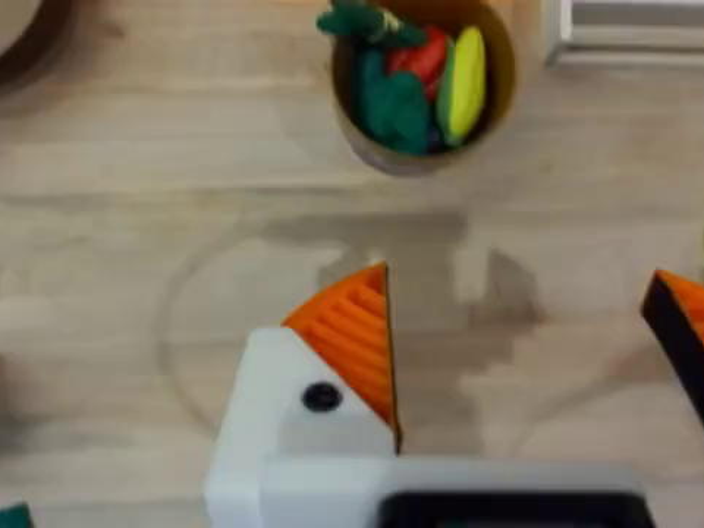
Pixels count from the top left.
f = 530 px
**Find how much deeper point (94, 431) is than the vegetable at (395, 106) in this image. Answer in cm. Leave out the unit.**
9.0

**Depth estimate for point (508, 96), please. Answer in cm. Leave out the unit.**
39.2

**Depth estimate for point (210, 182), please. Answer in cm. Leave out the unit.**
48.8

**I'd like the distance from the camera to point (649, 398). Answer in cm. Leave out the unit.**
47.0

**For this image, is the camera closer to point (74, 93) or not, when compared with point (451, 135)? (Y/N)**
N

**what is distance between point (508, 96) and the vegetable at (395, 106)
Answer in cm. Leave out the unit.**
8.5

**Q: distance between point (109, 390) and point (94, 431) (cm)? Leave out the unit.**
3.8

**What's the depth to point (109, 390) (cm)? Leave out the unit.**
48.5

